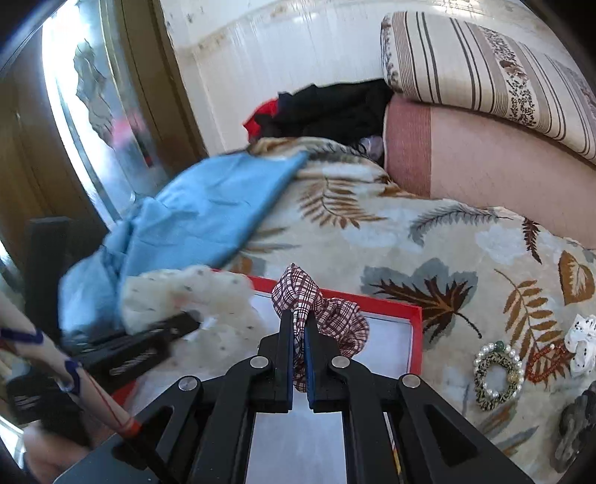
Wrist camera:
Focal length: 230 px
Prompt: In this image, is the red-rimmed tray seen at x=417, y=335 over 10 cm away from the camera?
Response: yes

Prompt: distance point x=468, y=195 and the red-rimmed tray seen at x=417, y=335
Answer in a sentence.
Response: Measured in 3D, the distance from point x=468, y=195 to the red-rimmed tray seen at x=417, y=335 is 34.3 cm.

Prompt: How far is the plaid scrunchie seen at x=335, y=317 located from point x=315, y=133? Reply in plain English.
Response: Straight-line distance, the plaid scrunchie seen at x=335, y=317 to point x=315, y=133: 48.9 cm.

